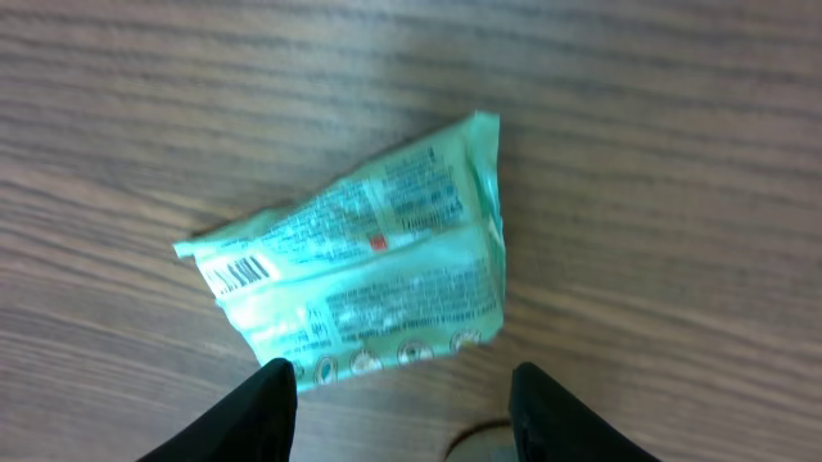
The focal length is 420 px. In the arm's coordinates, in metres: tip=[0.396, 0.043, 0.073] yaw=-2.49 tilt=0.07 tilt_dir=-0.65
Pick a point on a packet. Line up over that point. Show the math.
Packet: pixel (355, 277)
Where the gripper would land: (410, 274)
Gap right in the picture ~ -0.020 m
Gap up in the picture ~ -0.003 m
Picture right, in the arm's axes = (cos(yaw), sin(yaw)) = (cos(-2.49), sin(-2.49)) = (-0.795, -0.606)
Picture up, in the arm's axes = (-sin(yaw), cos(yaw)) = (0.606, -0.795)
Move = gap right * picture right + gap up * picture up = -0.020 * (-0.795, -0.606) + (-0.003) * (0.606, -0.795) = (0.014, 0.015) m
New position = tip + move = (0.396, 0.043) + (0.014, 0.015) = (0.410, 0.058) m
Distance to move = sqrt(0.014**2 + 0.015**2) = 0.021 m
Lined up to begin with (within 0.02 m)? 0.021 >= 0.02, so no
